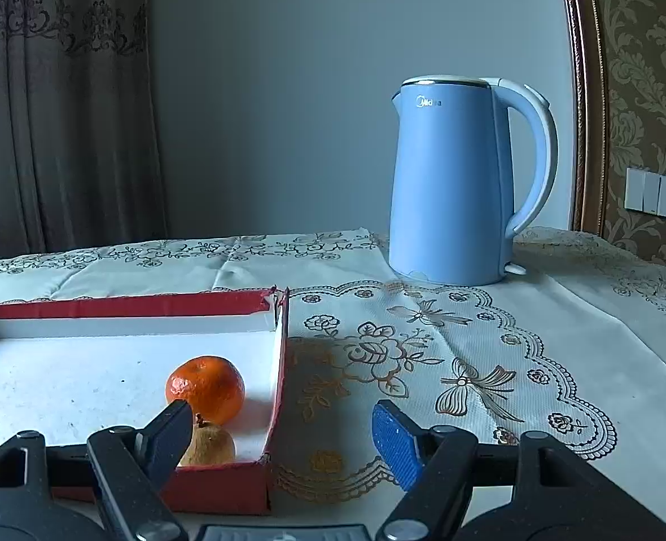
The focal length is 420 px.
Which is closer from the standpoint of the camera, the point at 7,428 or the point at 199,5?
the point at 7,428

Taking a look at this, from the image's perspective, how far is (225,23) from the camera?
109.9 cm

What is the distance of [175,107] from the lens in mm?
1212

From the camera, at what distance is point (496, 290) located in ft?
1.437

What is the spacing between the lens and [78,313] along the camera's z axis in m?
0.314

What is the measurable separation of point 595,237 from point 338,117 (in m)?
0.717

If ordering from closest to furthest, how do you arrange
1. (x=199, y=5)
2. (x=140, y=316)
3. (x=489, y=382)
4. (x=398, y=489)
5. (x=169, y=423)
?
(x=169, y=423) < (x=398, y=489) < (x=489, y=382) < (x=140, y=316) < (x=199, y=5)

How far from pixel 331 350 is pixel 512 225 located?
26.0 cm

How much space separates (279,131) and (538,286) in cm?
90.3

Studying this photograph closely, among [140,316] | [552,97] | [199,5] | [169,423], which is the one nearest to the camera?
[169,423]

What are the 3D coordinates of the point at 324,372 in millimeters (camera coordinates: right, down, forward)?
(-5, 70, 286)

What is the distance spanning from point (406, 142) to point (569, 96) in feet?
1.912

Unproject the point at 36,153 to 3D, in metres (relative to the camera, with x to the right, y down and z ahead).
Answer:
(-0.717, -0.311, 0.830)

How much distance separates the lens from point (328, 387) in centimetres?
26.8

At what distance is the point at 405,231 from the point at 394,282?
0.222 ft

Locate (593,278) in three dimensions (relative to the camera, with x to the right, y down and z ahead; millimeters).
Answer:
(341, 3, 476)

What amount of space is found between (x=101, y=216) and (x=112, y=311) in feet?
3.215

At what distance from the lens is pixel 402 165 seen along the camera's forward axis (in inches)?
18.67

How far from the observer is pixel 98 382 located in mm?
256

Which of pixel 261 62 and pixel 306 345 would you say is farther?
pixel 261 62

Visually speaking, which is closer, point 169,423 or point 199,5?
point 169,423

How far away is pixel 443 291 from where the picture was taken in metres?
0.431

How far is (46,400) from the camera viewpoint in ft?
0.753
